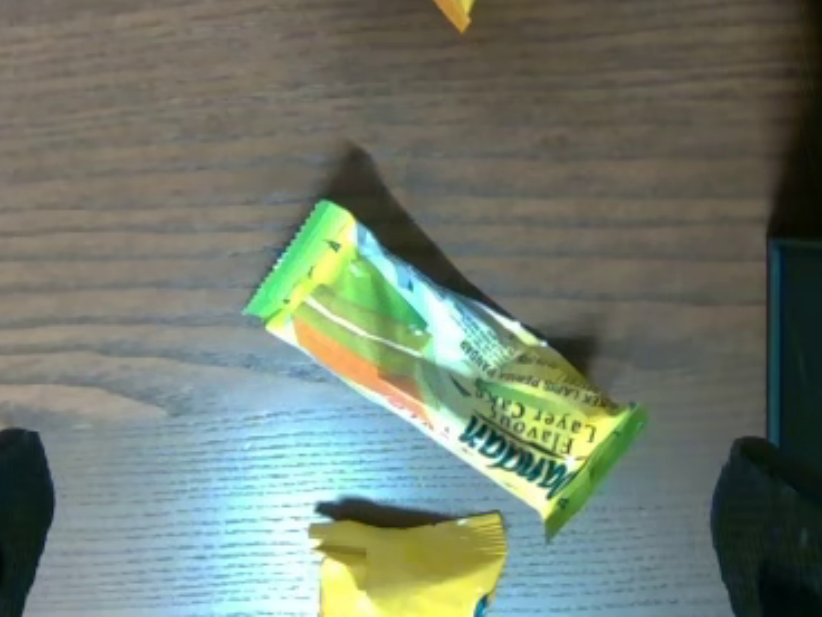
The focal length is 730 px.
Say the move that gets the fingers lined up with the yellow packet at pixel [398, 571]. (in inches) Answer in a sentence.
=> Shift 0.3 in right and 5.1 in down.
What lateral offset separates the green packet at pixel [438, 358] from the gripper's fingertips in inches? Tell me briefly.
=> 0.8 in right or so.
What forward advance puts the fingertips level with the green packet at pixel [438, 358] in inches? Tell me briefly.
=> Close to 4.4 in.
gripper pushed 1 in where it points... still short of the yellow packet at pixel [398, 571]?
=> yes
